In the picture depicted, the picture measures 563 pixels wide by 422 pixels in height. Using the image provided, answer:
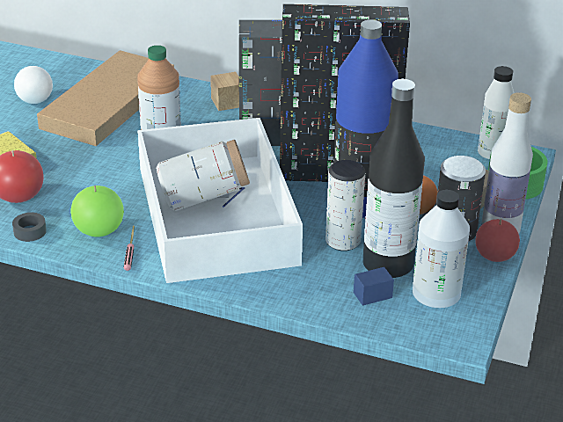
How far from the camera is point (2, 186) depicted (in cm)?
181.3

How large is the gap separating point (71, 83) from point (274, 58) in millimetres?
455

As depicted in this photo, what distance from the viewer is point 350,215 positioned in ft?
5.67

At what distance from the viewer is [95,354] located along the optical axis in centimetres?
250.9

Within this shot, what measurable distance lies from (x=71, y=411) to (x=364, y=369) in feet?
2.00

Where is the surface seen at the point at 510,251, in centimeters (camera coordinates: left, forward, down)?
(-33.4, 172.5, 6.0)

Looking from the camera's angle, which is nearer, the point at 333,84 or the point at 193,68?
the point at 333,84

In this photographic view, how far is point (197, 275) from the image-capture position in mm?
1708

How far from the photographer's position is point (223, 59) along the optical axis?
7.643 feet

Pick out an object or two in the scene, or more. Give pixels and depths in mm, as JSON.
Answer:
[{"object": "block", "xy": [225, 90], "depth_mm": 2074}, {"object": "box", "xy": [97, 101], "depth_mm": 2051}]

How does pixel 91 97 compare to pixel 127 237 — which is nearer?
pixel 127 237

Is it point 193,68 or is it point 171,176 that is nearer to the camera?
point 171,176

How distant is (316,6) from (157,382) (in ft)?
3.23

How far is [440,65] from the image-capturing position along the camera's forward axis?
2172 millimetres

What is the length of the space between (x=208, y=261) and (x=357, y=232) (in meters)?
0.23

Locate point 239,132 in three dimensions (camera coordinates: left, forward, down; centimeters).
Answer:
(6.8, 193.4, -12.9)

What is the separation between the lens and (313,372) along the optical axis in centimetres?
247.6

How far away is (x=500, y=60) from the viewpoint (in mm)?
2124
